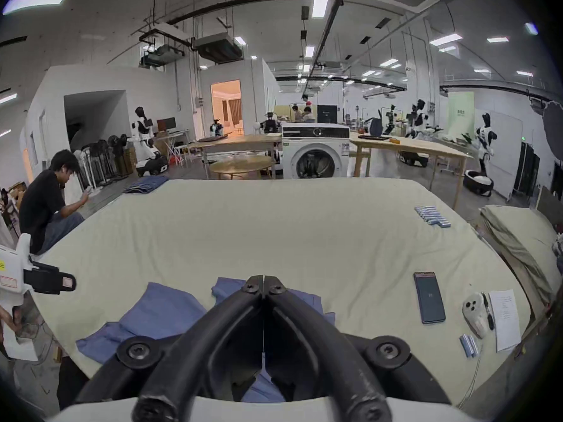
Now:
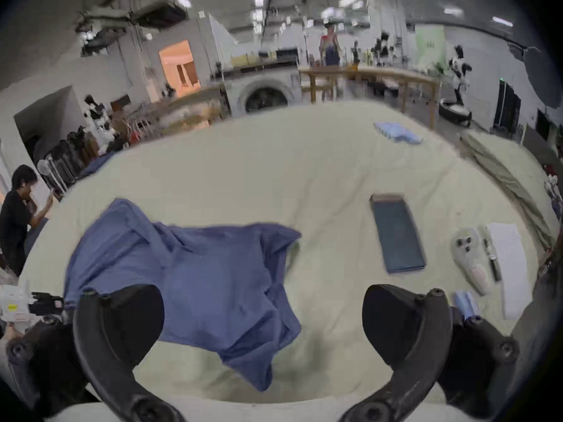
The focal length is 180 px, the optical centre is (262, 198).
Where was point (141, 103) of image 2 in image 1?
[185, 130]
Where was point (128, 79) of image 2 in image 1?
[178, 103]
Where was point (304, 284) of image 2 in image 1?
[376, 330]
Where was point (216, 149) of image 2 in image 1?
[288, 210]
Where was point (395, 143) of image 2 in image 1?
[430, 226]
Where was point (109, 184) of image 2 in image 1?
[171, 212]
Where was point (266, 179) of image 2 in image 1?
[341, 250]
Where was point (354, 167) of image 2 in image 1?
[403, 248]
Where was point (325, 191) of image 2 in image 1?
[385, 266]
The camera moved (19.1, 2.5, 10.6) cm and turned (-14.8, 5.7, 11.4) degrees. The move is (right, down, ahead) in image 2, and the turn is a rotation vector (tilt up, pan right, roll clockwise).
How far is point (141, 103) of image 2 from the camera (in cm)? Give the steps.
In image 1: (185, 130)
Lens distortion: too large to triangulate
Depth by eye ≈ 444.3 cm
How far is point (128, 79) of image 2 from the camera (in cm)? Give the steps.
In image 1: (178, 103)
Lens distortion: too large to triangulate
Depth by eye ≈ 390.9 cm
